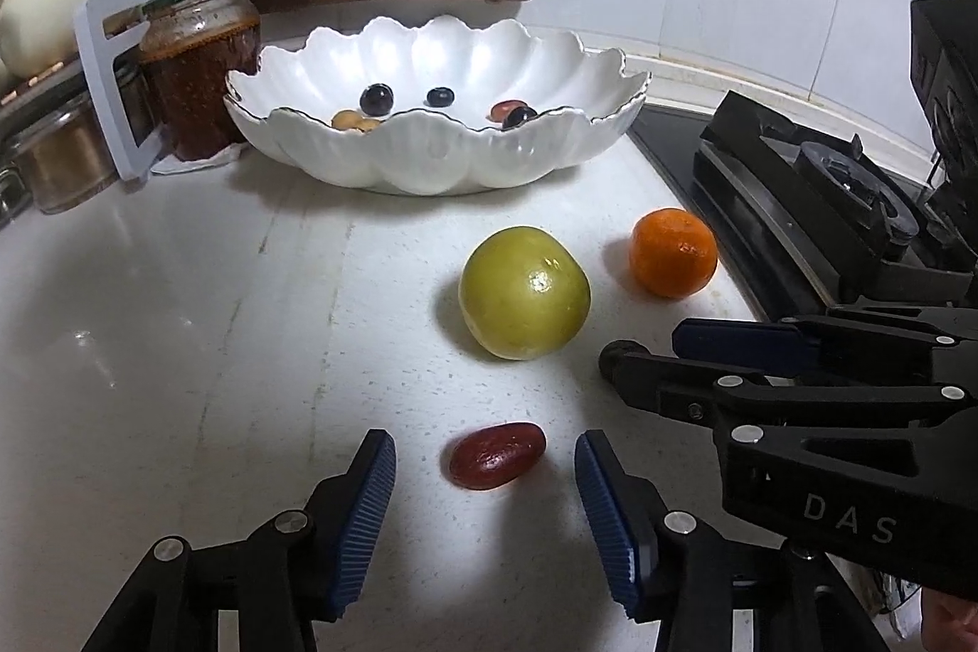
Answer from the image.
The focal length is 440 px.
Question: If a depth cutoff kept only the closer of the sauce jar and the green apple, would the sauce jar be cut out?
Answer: yes

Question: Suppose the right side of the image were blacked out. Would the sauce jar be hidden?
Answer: no

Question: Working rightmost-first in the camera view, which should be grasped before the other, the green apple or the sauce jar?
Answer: the green apple

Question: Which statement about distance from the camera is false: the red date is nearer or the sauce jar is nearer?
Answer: the sauce jar is nearer

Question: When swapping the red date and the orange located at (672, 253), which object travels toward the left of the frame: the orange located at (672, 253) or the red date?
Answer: the orange

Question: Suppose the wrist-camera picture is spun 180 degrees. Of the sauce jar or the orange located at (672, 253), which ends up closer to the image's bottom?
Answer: the sauce jar

